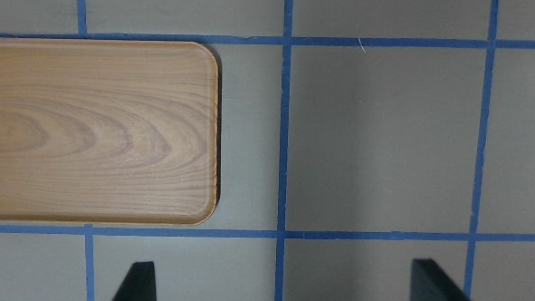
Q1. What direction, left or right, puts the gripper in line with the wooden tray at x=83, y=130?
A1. It's left for the wooden tray at x=83, y=130.

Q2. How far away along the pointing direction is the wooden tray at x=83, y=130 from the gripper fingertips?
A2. The wooden tray at x=83, y=130 is 35.5 centimeters ahead.

